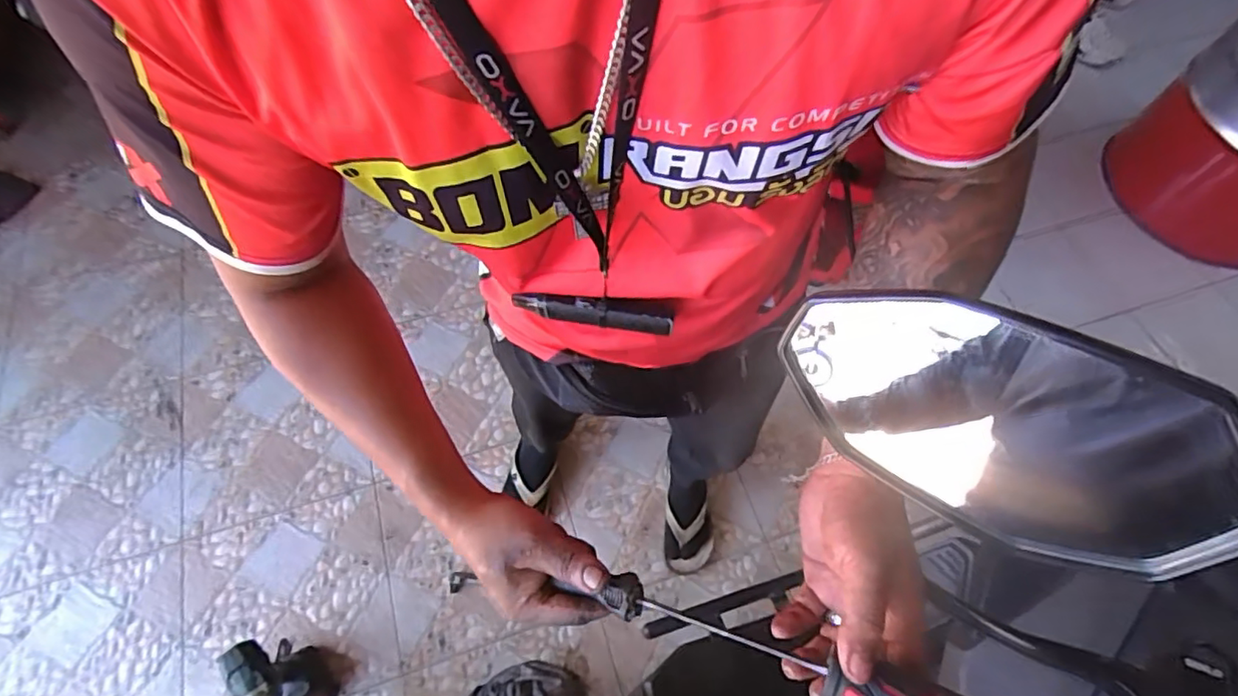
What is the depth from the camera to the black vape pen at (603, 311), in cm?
41.9
